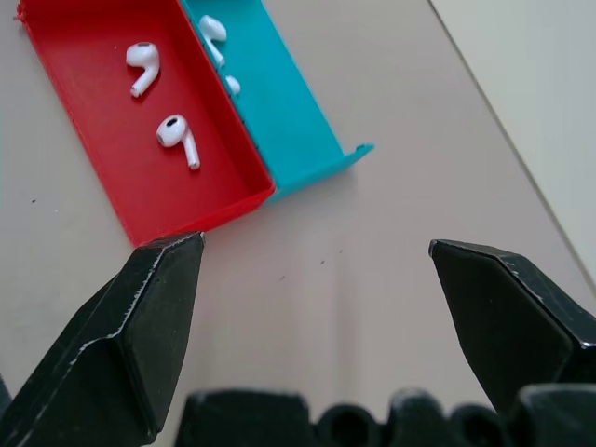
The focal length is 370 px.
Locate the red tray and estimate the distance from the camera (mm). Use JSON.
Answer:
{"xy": [111, 140], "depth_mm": 195}

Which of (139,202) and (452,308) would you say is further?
(139,202)

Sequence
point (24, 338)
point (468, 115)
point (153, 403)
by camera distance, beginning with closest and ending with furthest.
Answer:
point (153, 403), point (24, 338), point (468, 115)

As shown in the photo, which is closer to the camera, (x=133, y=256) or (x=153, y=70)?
(x=133, y=256)

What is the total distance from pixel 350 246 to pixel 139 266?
0.175 metres

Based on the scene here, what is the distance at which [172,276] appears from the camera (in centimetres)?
7.6

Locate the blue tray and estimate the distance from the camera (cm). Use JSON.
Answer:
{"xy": [278, 103], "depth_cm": 24.0}

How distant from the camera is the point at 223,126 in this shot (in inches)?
8.30

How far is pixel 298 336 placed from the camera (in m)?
0.204

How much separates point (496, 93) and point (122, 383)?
15.29 inches

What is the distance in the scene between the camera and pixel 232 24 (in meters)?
0.244

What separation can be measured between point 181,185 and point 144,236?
0.112 feet

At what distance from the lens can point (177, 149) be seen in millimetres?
208

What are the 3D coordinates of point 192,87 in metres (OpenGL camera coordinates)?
(-0.060, 0.081, -0.219)

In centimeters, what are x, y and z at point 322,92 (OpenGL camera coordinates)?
(2.1, 9.2, -26.0)

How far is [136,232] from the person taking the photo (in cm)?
18.6

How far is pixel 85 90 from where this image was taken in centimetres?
19.7

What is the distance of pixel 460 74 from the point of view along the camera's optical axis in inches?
13.08

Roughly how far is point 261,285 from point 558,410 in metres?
0.165
